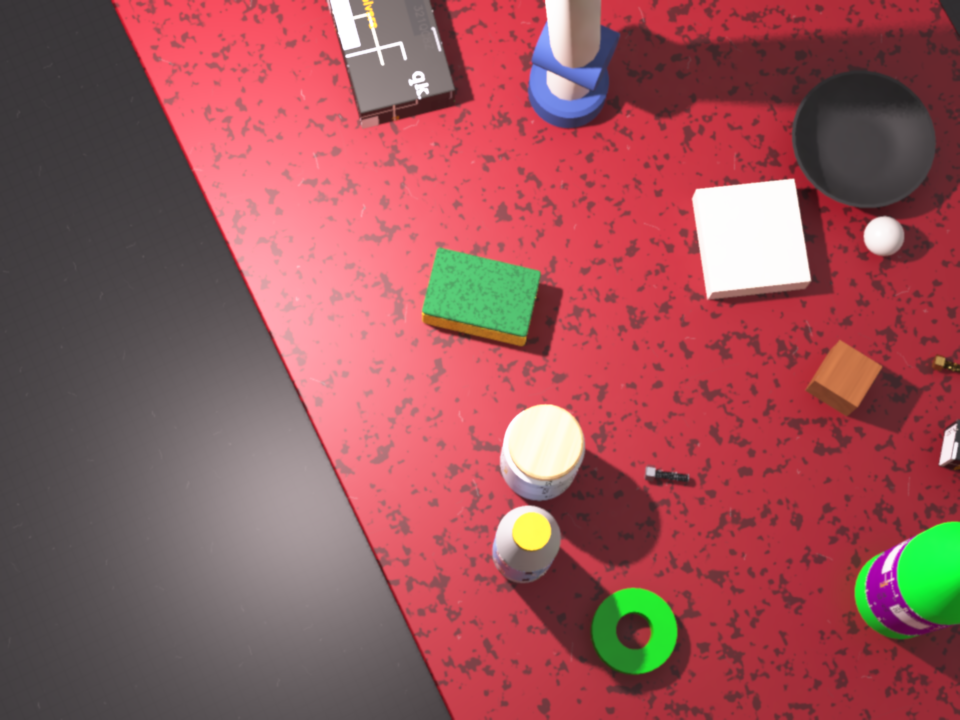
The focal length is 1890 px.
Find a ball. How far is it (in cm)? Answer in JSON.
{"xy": [884, 236], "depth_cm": 166.4}
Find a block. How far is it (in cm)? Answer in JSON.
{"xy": [843, 378], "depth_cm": 162.6}
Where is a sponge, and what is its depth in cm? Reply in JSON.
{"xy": [480, 296], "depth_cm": 163.6}
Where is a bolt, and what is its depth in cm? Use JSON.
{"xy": [664, 474], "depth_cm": 163.8}
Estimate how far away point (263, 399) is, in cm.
233.3
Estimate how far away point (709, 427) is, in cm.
165.7
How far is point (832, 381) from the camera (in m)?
1.62
